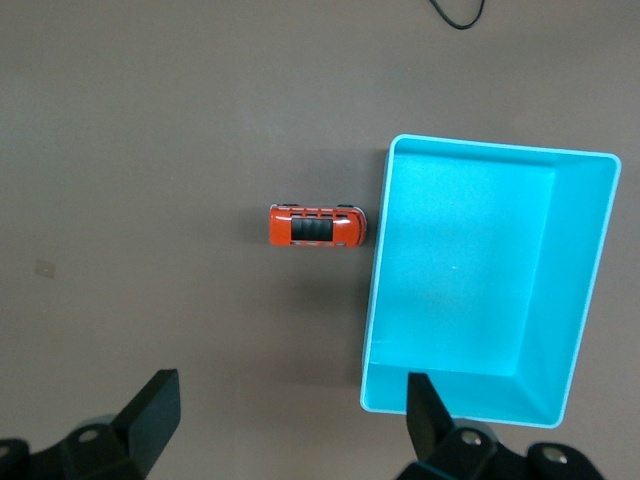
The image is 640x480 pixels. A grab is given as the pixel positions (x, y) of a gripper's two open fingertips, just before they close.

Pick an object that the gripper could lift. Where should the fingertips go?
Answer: [[318, 250], [320, 199]]

